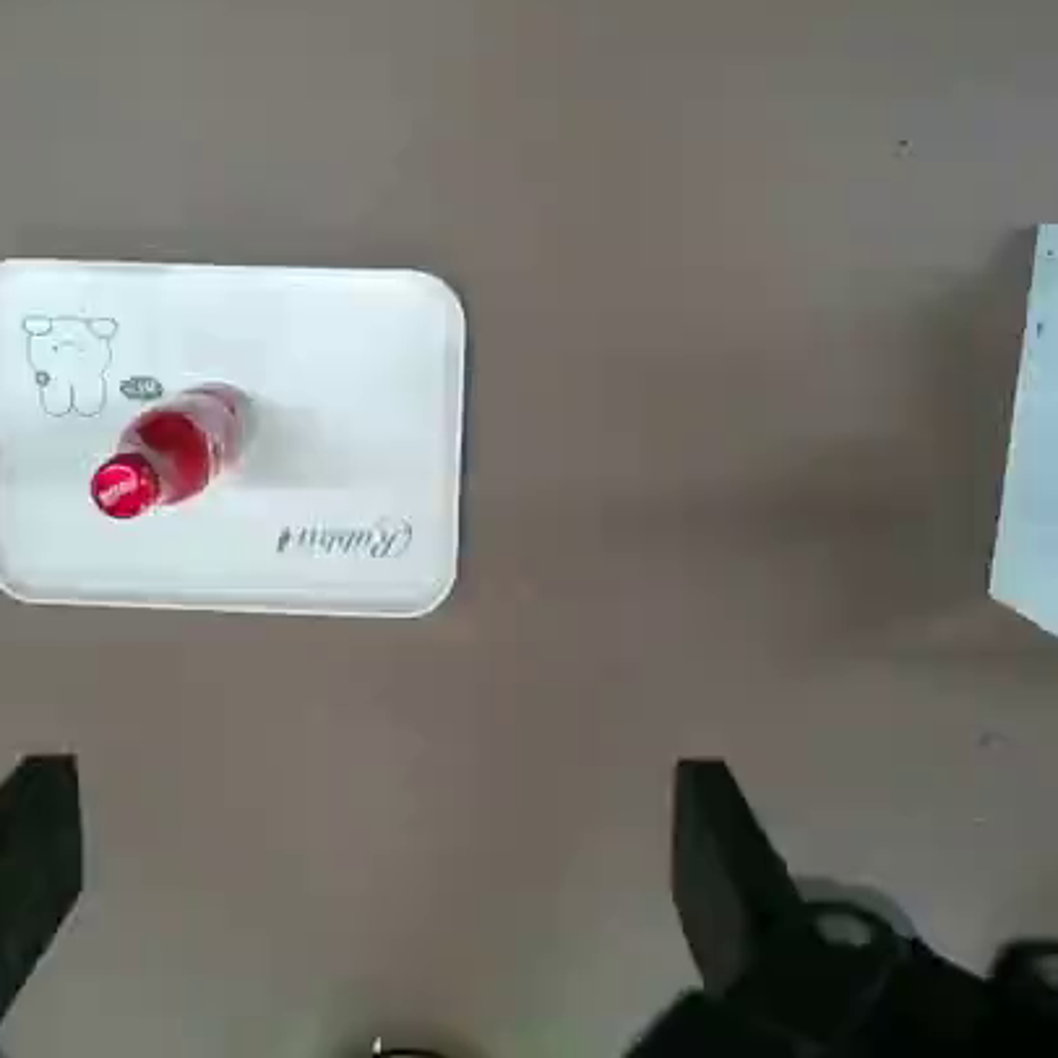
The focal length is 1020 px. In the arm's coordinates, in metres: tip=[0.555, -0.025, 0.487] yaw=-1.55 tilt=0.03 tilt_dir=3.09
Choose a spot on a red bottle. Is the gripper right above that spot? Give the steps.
Red bottle: pixel (186, 439)
Where the gripper would land: (438, 406)
Error right in the image ≈ -0.126 m
Error up in the image ≈ -0.001 m
Image right, in the arm's axes = (cos(yaw), sin(yaw)) = (cos(-1.55), sin(-1.55)) = (0.021, -1.000)
Image up, in the arm's axes = (-sin(yaw), cos(yaw)) = (1.000, 0.021)
Move = error right · image right + error up · image up = -0.126 · (0.021, -1.000) + (-0.001) · (1.000, 0.021) = (-0.004, 0.126) m
Goal = tip + move = (0.555, -0.025) + (-0.004, 0.126) = (0.551, 0.101) m
Distance to move = √((-0.004)² + 0.126²) = 0.126 m
Lined up (within 0.02 m)? 0.126 ≥ 0.02, so no
